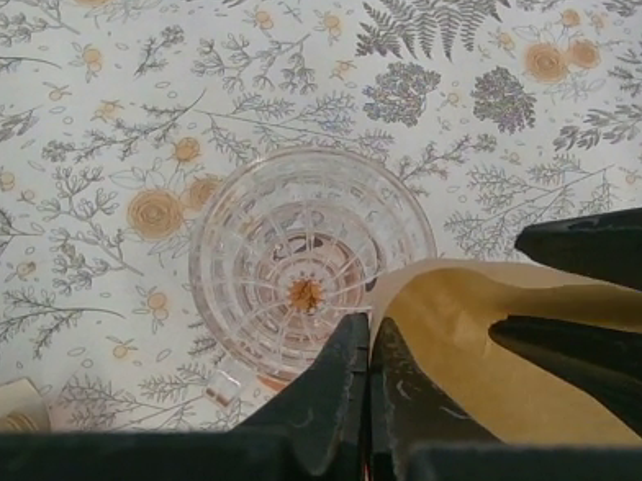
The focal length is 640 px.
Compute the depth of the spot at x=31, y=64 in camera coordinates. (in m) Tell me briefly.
Looks like 0.508 meters.

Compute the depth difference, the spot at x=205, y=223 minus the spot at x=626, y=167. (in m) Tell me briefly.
Around -0.260 meters, I think.

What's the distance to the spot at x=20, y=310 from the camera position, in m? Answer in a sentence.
The camera is 0.458 meters from the spot at x=20, y=310.

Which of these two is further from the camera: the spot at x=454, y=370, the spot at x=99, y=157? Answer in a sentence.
The spot at x=99, y=157 is the more distant one.

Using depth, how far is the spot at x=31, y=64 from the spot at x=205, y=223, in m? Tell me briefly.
~0.314 meters

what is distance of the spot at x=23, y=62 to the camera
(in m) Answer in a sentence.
It's about 0.508 meters away.

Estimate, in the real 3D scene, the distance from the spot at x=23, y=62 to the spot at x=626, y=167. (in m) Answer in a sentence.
They're about 0.500 meters apart.

